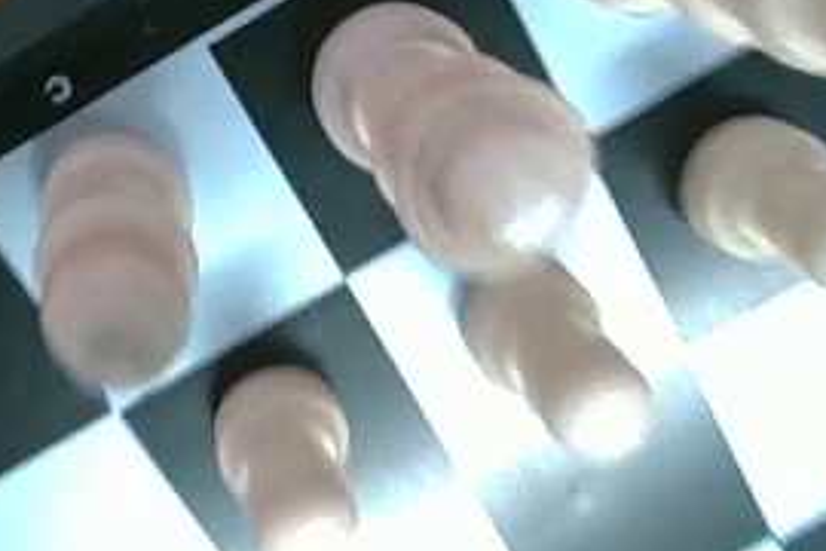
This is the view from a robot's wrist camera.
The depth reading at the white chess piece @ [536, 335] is 13.0cm.
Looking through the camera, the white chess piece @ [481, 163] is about 8.8cm away.
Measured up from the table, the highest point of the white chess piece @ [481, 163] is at 6.4cm.
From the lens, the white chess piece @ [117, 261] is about 10.0cm away.
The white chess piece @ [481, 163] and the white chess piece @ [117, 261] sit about 3.1cm from each other.
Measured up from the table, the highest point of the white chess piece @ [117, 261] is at 5.6cm.
